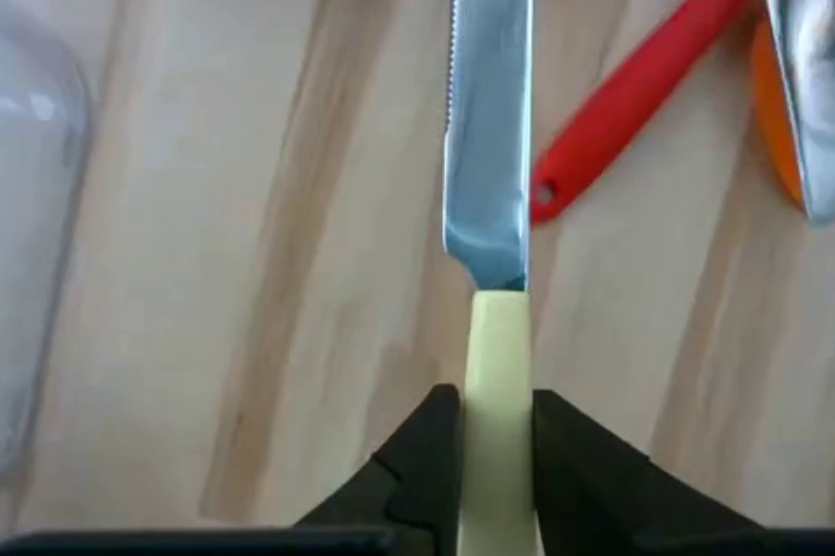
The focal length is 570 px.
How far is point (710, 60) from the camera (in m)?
0.168
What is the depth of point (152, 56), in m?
0.165
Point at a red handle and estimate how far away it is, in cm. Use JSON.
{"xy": [604, 126], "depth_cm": 15.9}
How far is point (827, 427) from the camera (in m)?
0.181
